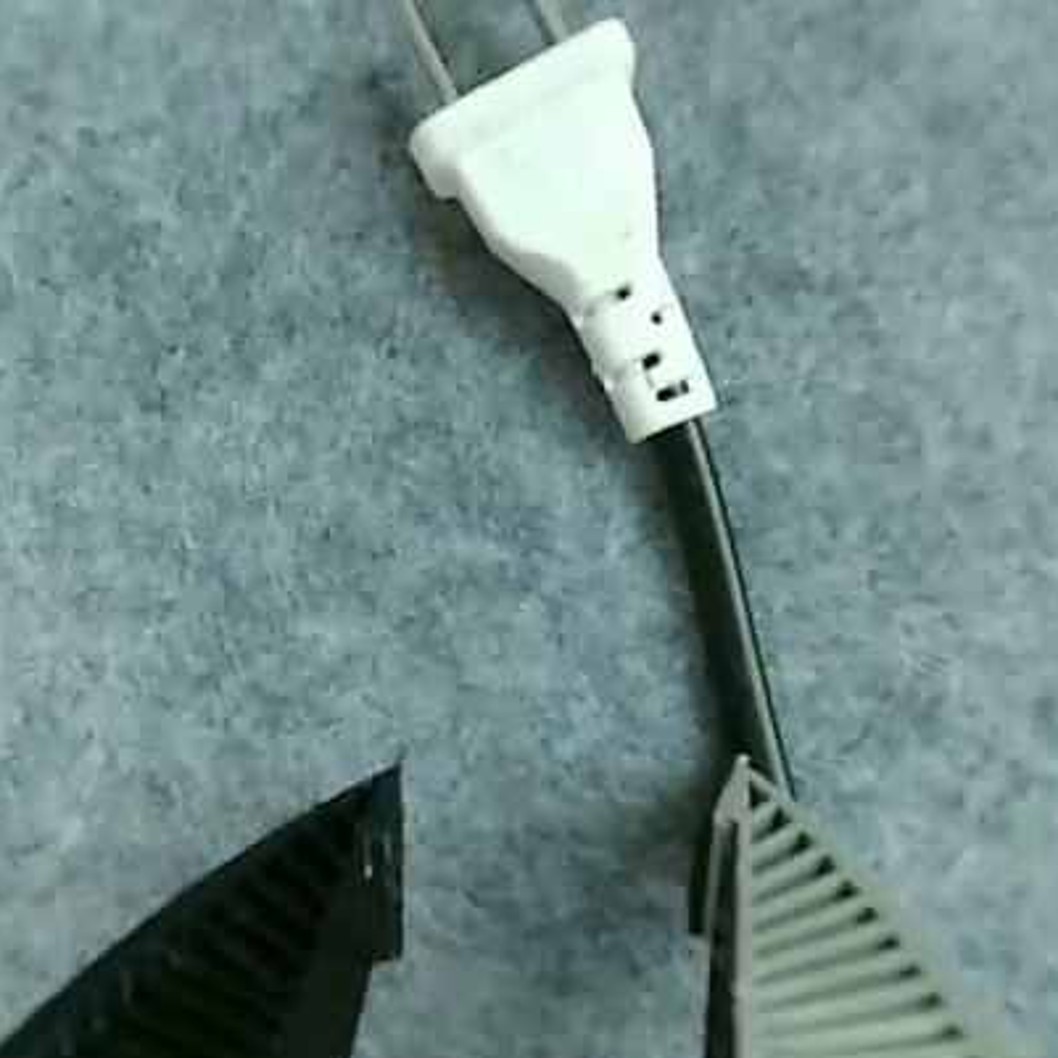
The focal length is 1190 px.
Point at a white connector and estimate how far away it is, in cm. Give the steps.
Pixel: (547, 159)
Edge pixels: (509, 72), (684, 421)
Apparent span = sqrt((684 - 509)**2 + (421 - 72)**2) = 390 px
Physical span ~ 4.0 cm
Distance = focal length * physical span / apparent span = 1190 * 4.0 / 390 = 12.2 cm
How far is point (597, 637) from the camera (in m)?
0.133
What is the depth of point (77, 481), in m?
0.142
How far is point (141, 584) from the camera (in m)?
0.140
